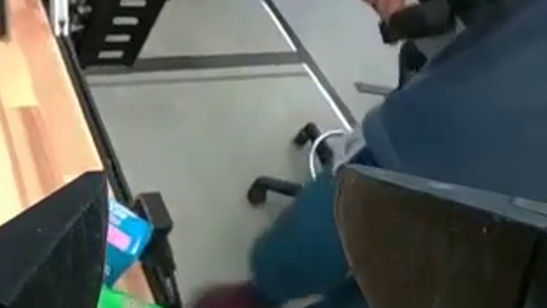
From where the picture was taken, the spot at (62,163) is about 0.7 m away.
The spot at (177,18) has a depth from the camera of 2.5 m.
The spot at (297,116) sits 2.5 m from the camera.
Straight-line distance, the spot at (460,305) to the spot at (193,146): 2.0 m.
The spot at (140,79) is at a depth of 2.1 m.
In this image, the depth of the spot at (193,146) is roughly 2.0 m.
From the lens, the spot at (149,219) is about 0.6 m away.
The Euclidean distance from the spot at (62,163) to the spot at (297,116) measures 1.9 m.
